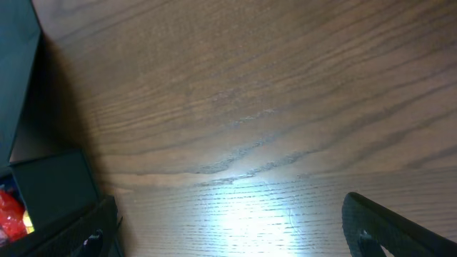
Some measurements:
Along the gripper's pointing direction, would the lid near x=19, y=28 lie beyond a 20 cm advance?
Answer:
yes
What lateral offset separates the lid near x=19, y=28 from the gripper's fingertips (cm)? Roughly is fine.
Answer:
Best guess: 29 cm left.
Should the gripper go up or down in the onboard camera view so it's aimed squarely at the lid near x=19, y=28?
Answer:
Shift up, then it points at the lid near x=19, y=28.
